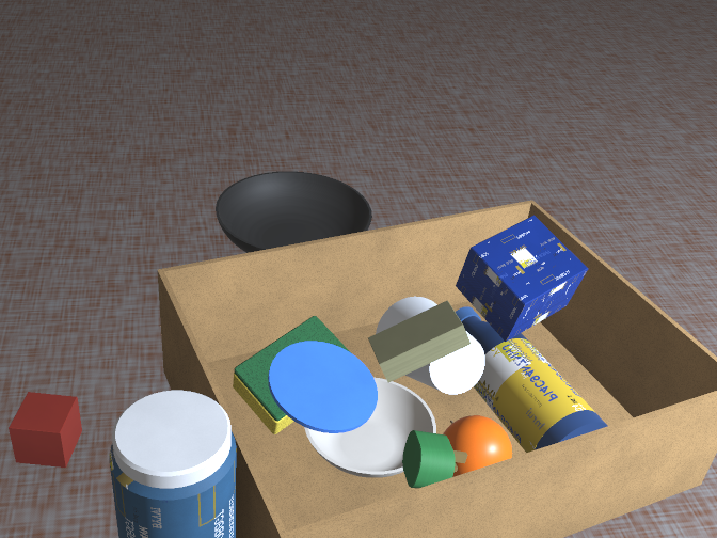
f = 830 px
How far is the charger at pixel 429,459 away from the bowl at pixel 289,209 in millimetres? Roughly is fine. 480
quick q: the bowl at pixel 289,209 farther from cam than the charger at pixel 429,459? yes
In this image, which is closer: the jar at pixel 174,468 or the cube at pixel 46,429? jar
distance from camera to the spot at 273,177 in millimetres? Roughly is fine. 1035
